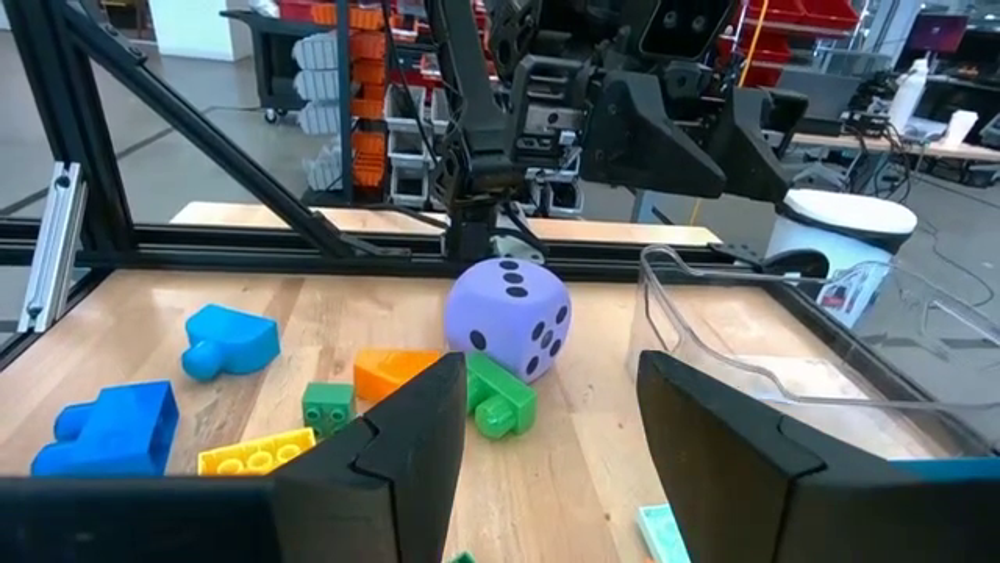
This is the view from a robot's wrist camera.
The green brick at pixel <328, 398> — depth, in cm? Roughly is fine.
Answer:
Around 33 centimeters
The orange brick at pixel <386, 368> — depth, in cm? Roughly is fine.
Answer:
Around 37 centimeters
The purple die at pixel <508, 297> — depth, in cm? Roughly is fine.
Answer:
Around 38 centimeters
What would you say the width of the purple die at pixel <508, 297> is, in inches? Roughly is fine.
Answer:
Around 4 inches
